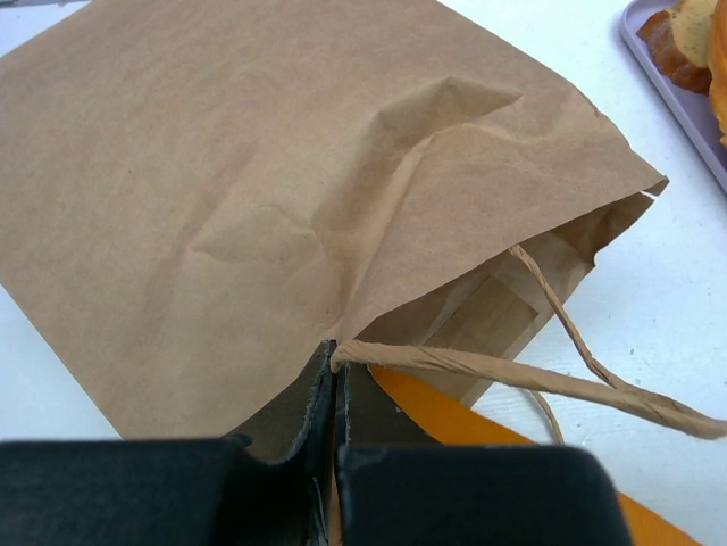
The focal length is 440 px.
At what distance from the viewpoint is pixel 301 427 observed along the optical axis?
0.263ft

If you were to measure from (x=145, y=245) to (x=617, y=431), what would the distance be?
0.903 feet

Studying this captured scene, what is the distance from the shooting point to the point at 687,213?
0.308m

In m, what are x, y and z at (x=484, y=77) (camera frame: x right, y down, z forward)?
(0.052, -0.090, 0.201)

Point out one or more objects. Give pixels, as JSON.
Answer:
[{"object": "string handle", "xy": [511, 381]}]

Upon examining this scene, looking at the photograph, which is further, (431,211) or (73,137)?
(73,137)

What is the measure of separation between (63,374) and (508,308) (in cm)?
30.2

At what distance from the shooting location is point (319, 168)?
19.1cm

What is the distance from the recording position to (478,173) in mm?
172

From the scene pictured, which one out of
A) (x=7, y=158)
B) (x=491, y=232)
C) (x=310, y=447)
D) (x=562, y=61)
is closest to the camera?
(x=310, y=447)

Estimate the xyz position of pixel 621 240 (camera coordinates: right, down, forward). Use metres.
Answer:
(0.174, -0.025, 0.304)

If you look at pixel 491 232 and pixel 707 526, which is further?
pixel 707 526

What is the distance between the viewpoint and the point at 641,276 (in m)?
0.294

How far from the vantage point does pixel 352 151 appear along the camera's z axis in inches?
7.58

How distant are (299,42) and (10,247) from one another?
0.541 feet

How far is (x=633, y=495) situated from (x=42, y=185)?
347 mm

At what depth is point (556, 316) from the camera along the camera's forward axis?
28.9 cm

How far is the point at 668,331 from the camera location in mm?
280
